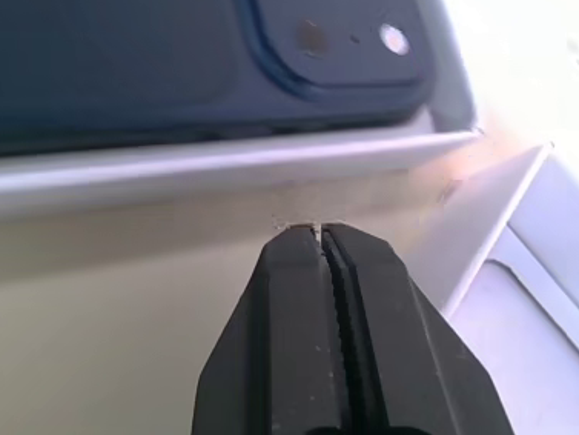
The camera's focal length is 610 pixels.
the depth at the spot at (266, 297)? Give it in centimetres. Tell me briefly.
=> 7.3 centimetres, roughly.
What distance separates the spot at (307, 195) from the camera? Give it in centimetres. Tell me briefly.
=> Around 14.2 centimetres.
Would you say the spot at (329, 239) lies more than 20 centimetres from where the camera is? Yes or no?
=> no
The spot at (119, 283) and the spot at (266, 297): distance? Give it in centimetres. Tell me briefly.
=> Somewhere around 4.9 centimetres.
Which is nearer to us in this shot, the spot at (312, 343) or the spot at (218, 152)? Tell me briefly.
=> The spot at (312, 343), I think.
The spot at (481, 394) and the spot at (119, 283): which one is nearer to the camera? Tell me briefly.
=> The spot at (481, 394), it seems.
